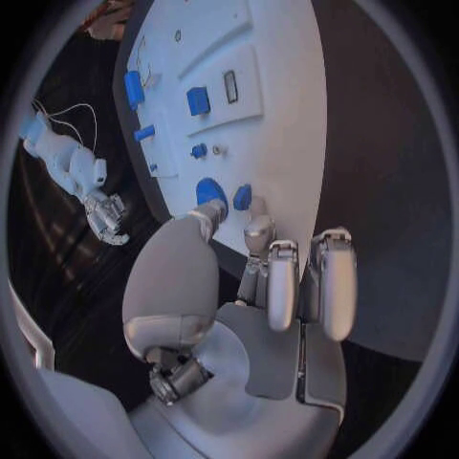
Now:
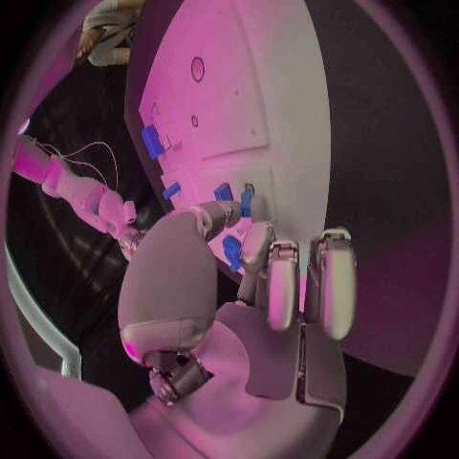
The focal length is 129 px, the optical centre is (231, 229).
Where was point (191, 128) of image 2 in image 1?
[173, 48]
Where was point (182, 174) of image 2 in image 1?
[158, 114]
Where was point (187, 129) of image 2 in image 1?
[169, 52]
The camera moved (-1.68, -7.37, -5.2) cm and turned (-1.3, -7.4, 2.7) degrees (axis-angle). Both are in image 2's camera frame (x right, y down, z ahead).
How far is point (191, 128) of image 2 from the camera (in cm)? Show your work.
In image 1: (173, 48)
Lens distortion: too large to triangulate
Depth by eye: about 14.6 cm
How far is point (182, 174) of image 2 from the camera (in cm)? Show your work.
In image 1: (158, 114)
Lens distortion: too large to triangulate
Depth by eye: about 23.6 cm
